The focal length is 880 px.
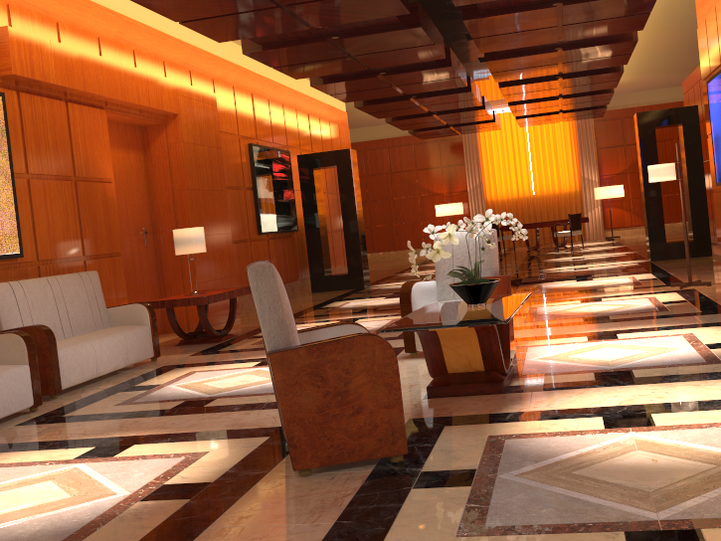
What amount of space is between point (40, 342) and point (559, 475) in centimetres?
468

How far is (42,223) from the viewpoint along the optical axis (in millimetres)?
8275

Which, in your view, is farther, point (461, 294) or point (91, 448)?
point (461, 294)

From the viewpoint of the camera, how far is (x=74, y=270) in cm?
873

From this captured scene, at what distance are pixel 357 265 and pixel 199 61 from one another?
4922 mm

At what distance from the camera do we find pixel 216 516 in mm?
3528

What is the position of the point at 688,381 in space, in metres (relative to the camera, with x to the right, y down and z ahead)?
(1.88, 0.64, 5.02)

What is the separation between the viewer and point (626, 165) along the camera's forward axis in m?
25.6

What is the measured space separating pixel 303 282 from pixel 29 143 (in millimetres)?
8438

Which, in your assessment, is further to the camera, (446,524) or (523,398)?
(523,398)

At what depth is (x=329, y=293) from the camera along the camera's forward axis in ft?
50.0

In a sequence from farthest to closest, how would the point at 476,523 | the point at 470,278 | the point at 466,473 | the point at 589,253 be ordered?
the point at 589,253
the point at 470,278
the point at 466,473
the point at 476,523

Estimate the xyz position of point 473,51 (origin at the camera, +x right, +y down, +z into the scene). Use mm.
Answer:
(2139, -4137, 16463)

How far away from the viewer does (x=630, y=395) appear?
4827mm

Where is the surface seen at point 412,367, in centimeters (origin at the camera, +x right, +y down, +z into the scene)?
(39, 72, 658)

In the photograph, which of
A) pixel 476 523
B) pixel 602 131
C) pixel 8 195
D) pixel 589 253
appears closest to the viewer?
pixel 476 523

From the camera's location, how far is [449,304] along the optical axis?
598 centimetres

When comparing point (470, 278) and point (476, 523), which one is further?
point (470, 278)

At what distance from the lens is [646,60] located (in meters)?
19.7

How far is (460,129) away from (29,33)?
15.2 metres

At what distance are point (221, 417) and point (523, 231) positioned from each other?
7.40ft

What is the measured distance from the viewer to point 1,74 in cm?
781

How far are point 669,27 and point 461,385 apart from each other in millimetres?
13040
